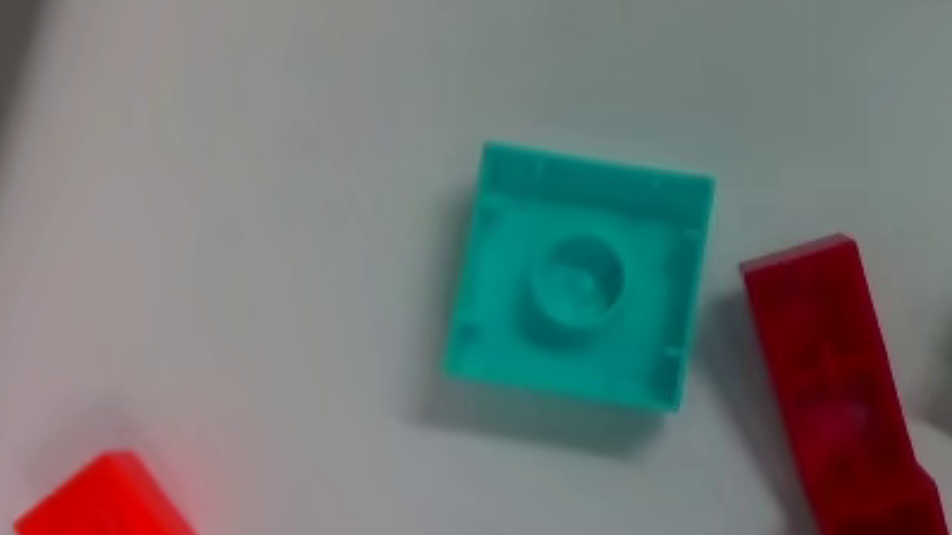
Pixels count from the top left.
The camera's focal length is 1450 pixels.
<question>To check whether a tray fits between them, you run a ruler from the teal block @ (583, 263) toward the red block @ (106, 531). Which way in the picture does it point, right or left?</question>
<answer>Left.</answer>
<question>Which direction, left or right as seen by the camera, moves the red block @ (106, 531) horizontally farther from the teal block @ (583, 263)?</question>
<answer>Left.</answer>
<question>If each were laid down on its own shelf, which would need the longer shelf, the teal block @ (583, 263) or the red block @ (106, 531)?</question>
<answer>The teal block.</answer>
<question>Treating the image as a 2D array with row 0 at the bottom, is the teal block @ (583, 263) in a lower-numbered row than the red block @ (106, 531)?</question>
<answer>No.</answer>
